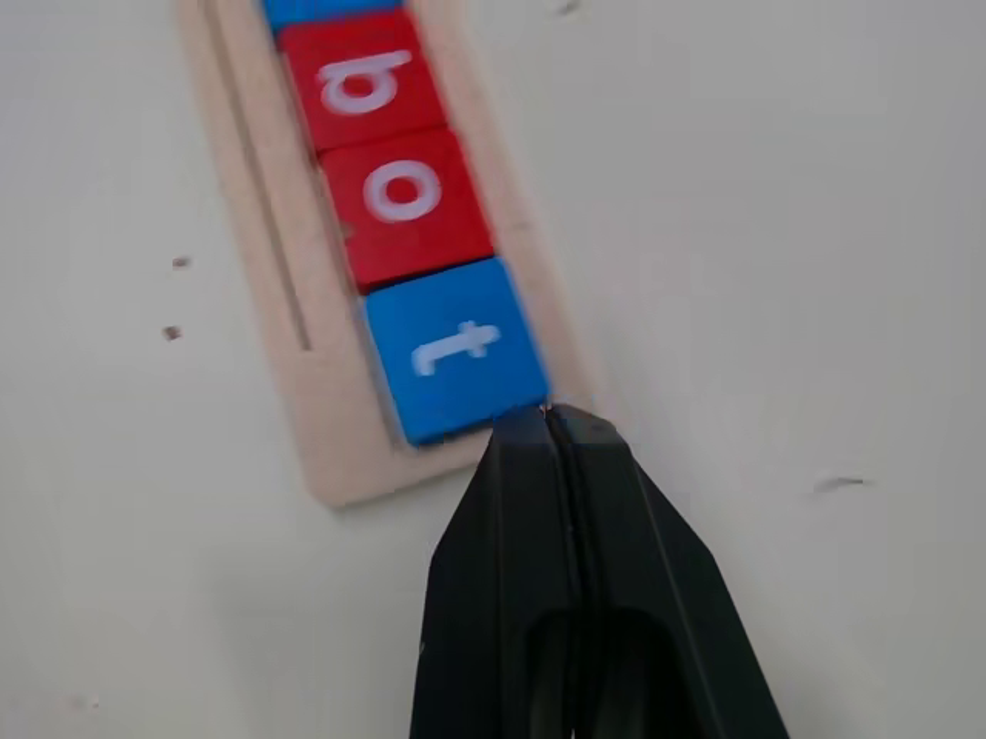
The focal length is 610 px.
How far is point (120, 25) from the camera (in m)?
0.136
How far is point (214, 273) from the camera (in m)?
0.127
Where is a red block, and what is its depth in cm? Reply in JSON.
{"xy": [361, 76], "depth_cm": 13.3}
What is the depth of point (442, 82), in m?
0.139
